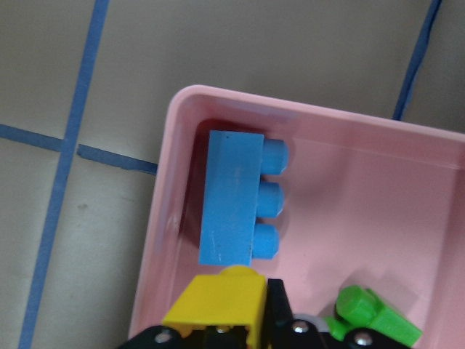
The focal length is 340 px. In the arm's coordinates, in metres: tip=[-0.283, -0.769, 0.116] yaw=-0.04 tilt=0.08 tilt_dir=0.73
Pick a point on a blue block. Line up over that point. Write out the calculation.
Blue block: at (237, 199)
Going straight down, the gripper lands at: (260, 296)
Offset right in the image ≈ -0.005 m
Offset up in the image ≈ 0.037 m
Image right, in the arm's axes = (cos(yaw), sin(yaw)) = (cos(-0.04), sin(-0.04)) = (0.999, -0.040)
Image up, in the arm's axes = (-sin(yaw), cos(yaw)) = (0.040, 0.999)
Move = offset right × image right + offset up × image up = -0.005 × (0.999, -0.040) + 0.037 × (0.040, 0.999) = (-0.004, 0.037) m
New position = tip + move = (-0.283, -0.769) + (-0.004, 0.037) = (-0.287, -0.732) m
Distance to move = √((-0.004)² + 0.037²) = 0.037 m
Lined up before the move (within 0.02 m)? 0.037 ≥ 0.02, so no
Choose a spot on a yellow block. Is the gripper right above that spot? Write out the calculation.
Yellow block: at (228, 298)
Going straight down, the gripper lands at: (260, 296)
Offset right in the image ≈ -0.016 m
Offset up in the image ≈ 0.013 m
Image right, in the arm's axes = (cos(yaw), sin(yaw)) = (cos(-0.04), sin(-0.04)) = (0.999, -0.040)
Image up, in the arm's axes = (-sin(yaw), cos(yaw)) = (0.040, 0.999)
Move = offset right × image right + offset up × image up = -0.016 × (0.999, -0.040) + 0.013 × (0.040, 0.999) = (-0.015, 0.014) m
New position = tip + move = (-0.283, -0.769) + (-0.015, 0.014) = (-0.298, -0.755) m
Distance to move = √((-0.015)² + 0.014²) = 0.021 m
Lined up (within 0.02 m)? 0.021 ≥ 0.02, so no
